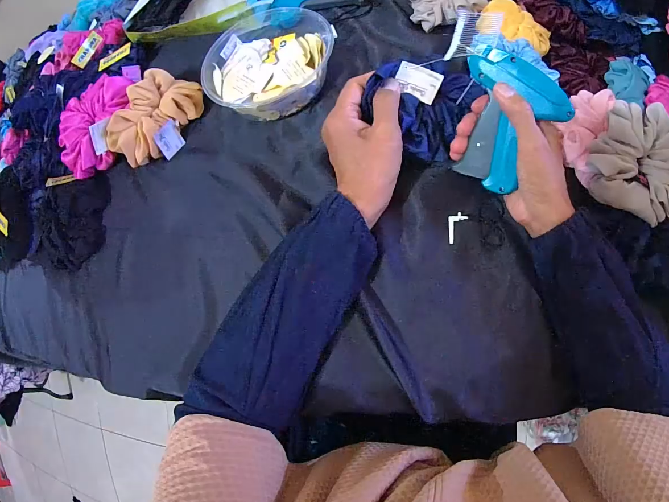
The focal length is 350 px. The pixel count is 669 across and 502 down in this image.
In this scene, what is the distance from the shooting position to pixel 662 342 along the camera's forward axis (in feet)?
0.66

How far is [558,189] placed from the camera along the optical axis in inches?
9.42

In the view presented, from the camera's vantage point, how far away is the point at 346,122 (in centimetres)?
27.9

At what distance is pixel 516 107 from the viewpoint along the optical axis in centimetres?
23.5

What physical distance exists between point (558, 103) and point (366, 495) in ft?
1.15

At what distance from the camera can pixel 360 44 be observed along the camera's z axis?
37.0cm

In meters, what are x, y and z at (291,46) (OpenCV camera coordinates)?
(-0.057, -0.228, 0.342)

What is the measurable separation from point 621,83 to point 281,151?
0.39 metres

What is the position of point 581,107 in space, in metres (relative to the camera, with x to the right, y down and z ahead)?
(0.255, -0.161, 0.283)

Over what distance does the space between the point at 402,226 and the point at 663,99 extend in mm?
328

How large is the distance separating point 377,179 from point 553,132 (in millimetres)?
167

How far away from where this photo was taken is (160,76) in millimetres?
368

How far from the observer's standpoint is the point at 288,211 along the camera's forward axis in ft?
1.11

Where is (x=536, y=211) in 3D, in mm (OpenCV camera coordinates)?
(169, -36, 260)

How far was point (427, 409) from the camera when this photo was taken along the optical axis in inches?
11.28

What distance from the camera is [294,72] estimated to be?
13.15 inches
